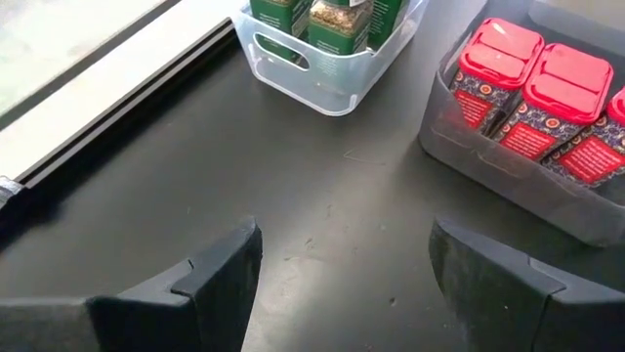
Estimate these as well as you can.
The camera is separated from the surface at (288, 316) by 22.8 centimeters.
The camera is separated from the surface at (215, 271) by 6.7 centimeters.
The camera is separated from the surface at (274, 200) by 27.1 centimeters.
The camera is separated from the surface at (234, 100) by 32.5 centimeters.
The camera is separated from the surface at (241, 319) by 8.4 centimeters.
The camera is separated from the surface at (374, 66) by 28.8 centimeters.
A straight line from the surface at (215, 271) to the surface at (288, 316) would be 17.9 centimeters long.
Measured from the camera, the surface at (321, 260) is 24.7 centimeters away.
